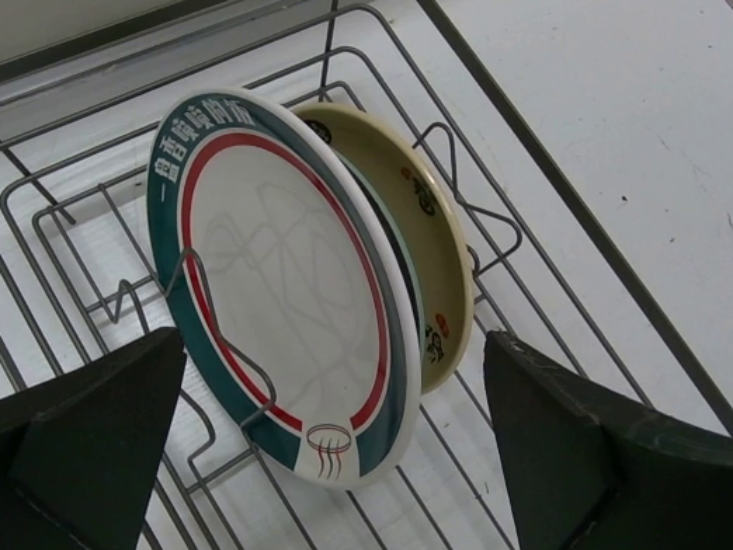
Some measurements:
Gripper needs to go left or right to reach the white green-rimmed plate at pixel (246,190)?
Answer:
Left!
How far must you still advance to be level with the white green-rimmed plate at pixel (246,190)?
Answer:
Roughly 9.7 cm ahead of the tips.
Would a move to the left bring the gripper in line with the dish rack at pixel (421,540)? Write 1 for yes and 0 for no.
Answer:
0
